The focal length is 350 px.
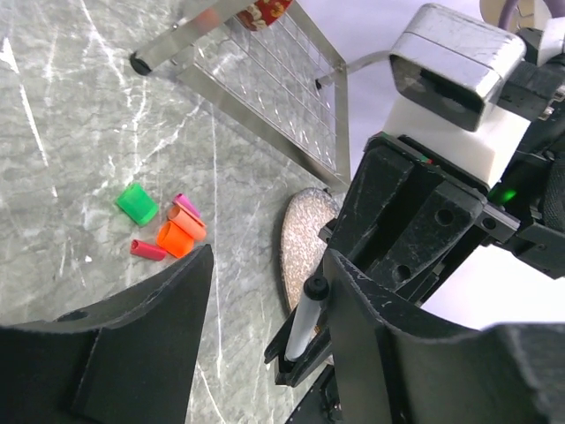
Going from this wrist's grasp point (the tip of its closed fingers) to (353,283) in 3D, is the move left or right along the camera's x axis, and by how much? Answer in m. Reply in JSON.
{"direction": "right", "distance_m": 0.027}

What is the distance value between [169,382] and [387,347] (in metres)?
0.065

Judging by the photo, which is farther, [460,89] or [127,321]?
[460,89]

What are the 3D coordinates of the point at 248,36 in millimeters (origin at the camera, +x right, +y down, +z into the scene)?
(-53, -285, 551)

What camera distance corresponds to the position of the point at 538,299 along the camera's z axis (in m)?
0.650

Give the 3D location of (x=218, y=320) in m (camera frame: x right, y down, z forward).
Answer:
(-0.066, 0.112, 0.363)

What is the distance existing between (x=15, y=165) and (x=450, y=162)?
0.278 meters

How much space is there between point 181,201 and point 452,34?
11.03 inches

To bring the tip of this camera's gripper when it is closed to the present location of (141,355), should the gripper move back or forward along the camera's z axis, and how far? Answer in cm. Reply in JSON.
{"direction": "back", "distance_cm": 7.3}

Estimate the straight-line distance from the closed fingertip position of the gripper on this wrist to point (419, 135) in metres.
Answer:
0.093

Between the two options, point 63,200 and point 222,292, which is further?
point 222,292

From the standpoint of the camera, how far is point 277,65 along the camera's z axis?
0.614 metres

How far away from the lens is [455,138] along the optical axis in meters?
0.157

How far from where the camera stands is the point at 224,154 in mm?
435

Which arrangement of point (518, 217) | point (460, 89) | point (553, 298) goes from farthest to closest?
1. point (553, 298)
2. point (518, 217)
3. point (460, 89)

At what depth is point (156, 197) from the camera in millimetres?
335

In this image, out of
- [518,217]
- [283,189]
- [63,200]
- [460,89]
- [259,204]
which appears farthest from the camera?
[283,189]

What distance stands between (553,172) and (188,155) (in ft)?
1.061

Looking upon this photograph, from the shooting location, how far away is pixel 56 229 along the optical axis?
9.96 inches

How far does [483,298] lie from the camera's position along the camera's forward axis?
0.702 m

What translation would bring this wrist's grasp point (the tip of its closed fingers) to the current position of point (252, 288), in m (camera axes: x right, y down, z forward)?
(-0.029, 0.073, 0.272)

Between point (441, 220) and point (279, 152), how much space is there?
16.50 inches

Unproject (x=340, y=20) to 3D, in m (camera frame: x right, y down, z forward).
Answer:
(0.129, -0.423, 0.751)

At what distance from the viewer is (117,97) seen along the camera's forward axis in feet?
1.061

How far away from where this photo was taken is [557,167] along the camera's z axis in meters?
0.207

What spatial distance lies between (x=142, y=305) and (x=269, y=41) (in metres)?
0.620

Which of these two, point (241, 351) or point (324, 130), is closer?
point (241, 351)
